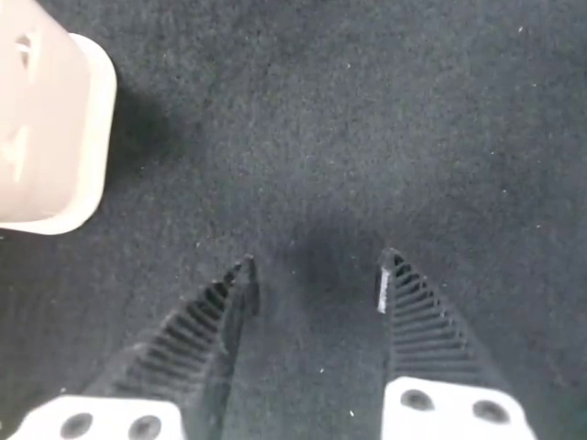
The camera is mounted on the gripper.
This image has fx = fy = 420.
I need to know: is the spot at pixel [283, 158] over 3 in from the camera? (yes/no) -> Yes.
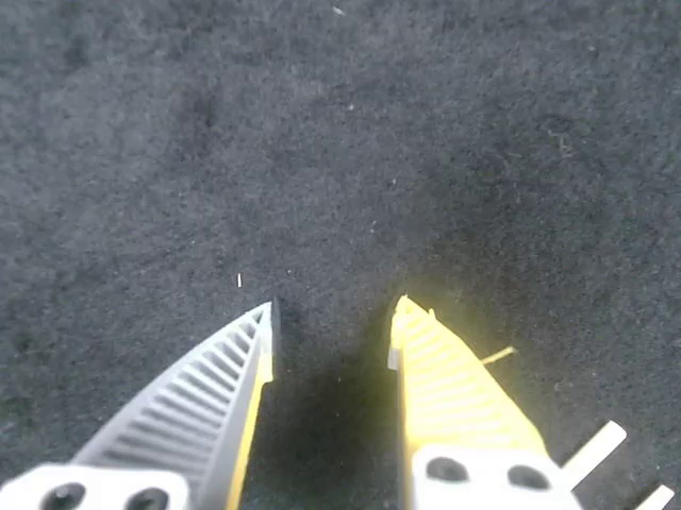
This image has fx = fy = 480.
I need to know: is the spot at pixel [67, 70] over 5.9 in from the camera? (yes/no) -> No.
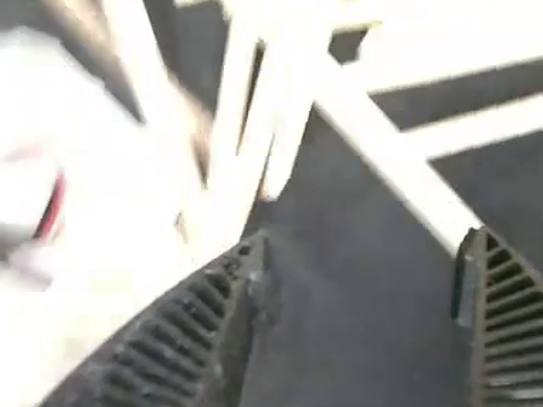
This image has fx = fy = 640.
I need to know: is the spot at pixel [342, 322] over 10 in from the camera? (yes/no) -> No.
